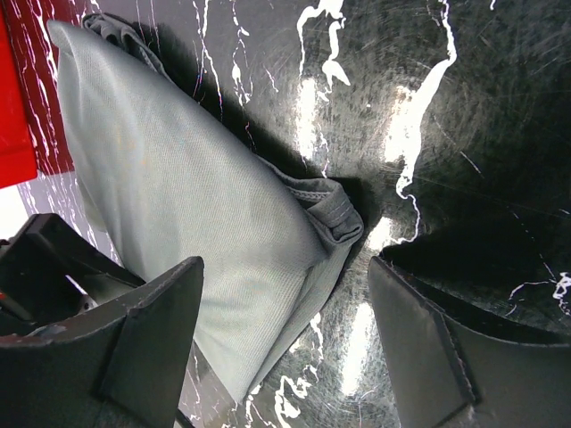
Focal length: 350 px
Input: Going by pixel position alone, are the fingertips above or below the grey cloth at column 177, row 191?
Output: below
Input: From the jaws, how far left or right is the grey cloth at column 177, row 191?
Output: left 63 mm
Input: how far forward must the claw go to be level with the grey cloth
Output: approx. 62 mm
